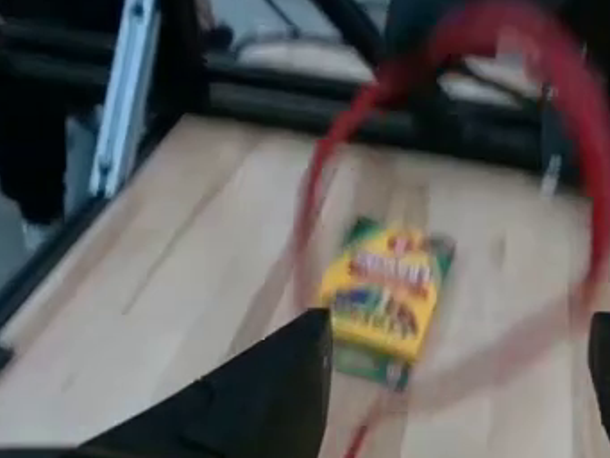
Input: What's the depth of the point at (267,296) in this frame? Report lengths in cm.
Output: 37 cm
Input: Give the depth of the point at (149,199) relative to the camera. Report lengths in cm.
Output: 44 cm
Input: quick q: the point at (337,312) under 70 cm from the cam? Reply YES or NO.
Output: YES
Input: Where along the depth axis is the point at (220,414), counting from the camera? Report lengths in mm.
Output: 68 mm
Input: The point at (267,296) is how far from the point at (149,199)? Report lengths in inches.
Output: 5 in
